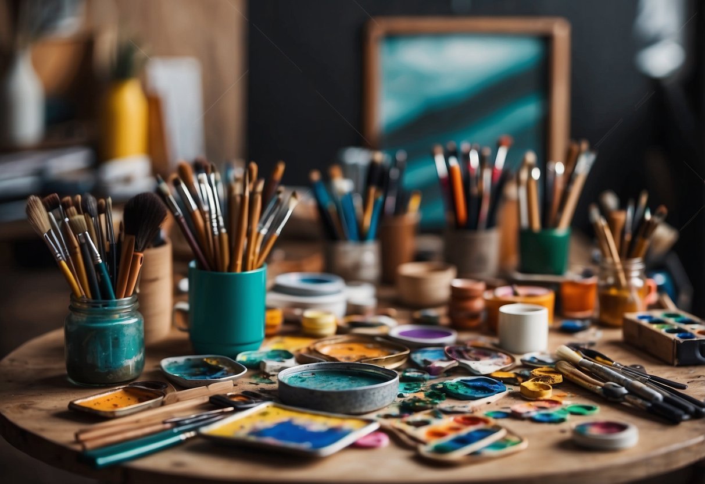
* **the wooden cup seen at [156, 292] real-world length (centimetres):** 12
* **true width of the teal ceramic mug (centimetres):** 9
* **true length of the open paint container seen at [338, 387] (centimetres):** 12
